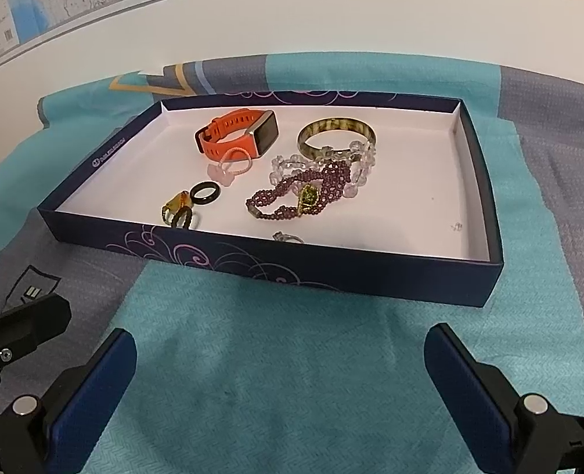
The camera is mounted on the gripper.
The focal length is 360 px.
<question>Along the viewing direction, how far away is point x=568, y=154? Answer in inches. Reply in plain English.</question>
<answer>The camera sees point x=568, y=154 at a depth of 9 inches.</answer>
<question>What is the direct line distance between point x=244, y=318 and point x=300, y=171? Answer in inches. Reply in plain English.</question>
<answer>Point x=244, y=318 and point x=300, y=171 sit about 5 inches from each other.</answer>
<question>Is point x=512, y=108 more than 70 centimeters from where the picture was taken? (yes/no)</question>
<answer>No</answer>
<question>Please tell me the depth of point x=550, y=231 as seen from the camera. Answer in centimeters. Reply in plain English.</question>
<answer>Looking through the camera, point x=550, y=231 is about 18 centimeters away.</answer>
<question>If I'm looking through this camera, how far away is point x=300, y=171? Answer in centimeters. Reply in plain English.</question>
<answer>Along the camera's viewing axis, point x=300, y=171 is 24 centimeters out.</answer>
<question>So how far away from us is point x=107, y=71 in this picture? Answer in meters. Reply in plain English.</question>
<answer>In this image, the depth of point x=107, y=71 is roughly 0.43 meters.</answer>
